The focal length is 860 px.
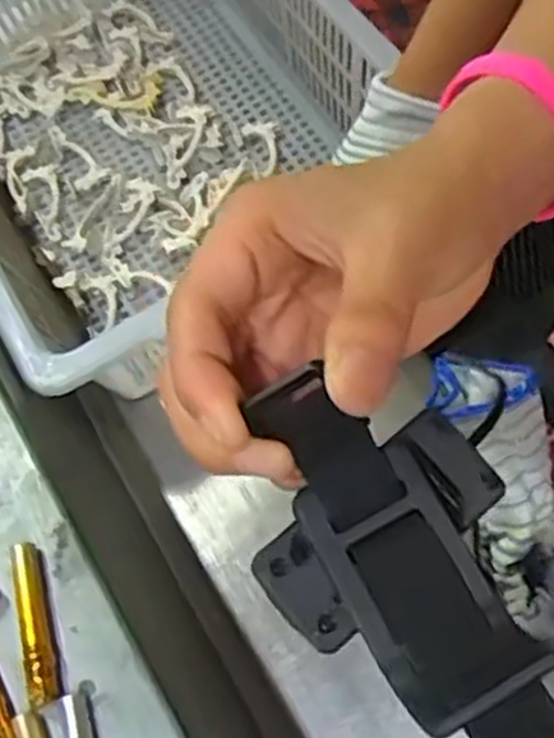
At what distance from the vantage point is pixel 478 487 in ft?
0.781

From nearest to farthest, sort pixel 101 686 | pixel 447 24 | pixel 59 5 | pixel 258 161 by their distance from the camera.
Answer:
1. pixel 101 686
2. pixel 447 24
3. pixel 258 161
4. pixel 59 5

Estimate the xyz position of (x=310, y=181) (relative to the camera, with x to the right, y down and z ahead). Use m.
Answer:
(0.010, -0.054, 0.251)

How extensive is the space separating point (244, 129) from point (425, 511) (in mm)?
647

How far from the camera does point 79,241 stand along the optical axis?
2.575 feet

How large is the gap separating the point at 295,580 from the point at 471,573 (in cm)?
4.7

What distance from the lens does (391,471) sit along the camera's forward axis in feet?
0.732

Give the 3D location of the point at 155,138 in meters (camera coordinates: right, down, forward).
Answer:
(-0.111, -0.212, 0.811)

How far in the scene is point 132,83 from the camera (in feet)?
2.743

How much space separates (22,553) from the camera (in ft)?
1.582

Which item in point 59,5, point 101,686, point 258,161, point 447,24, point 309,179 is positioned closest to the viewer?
point 309,179

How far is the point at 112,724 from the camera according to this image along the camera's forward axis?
45.0cm

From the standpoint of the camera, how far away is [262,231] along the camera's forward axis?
9.27 inches

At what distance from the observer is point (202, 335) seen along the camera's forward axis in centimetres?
21.9

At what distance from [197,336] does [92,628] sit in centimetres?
30.7

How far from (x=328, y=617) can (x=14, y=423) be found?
0.346 meters

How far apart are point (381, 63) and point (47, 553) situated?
43.7cm

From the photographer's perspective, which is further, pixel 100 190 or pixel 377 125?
pixel 100 190

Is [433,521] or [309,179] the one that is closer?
[433,521]

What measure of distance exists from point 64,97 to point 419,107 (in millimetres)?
410

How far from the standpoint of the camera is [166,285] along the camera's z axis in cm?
75.1

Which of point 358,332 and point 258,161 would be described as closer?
point 358,332

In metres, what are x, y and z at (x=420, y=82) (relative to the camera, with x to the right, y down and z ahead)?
(0.096, -0.190, 0.574)
